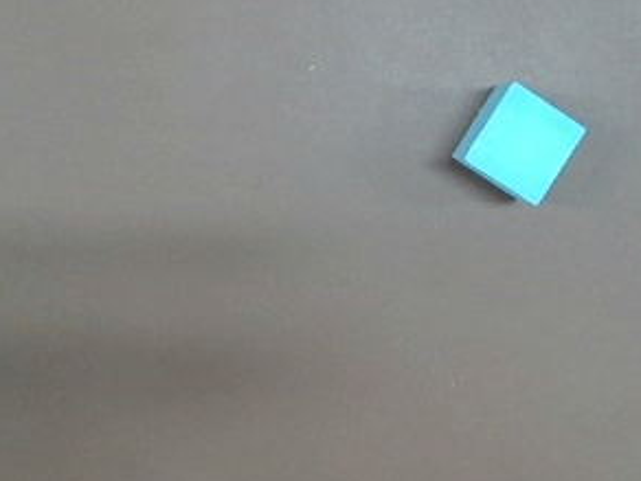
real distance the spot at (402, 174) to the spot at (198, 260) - 6 in
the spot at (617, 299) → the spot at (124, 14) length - 16 in
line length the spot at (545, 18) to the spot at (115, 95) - 12 in
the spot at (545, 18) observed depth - 24 in
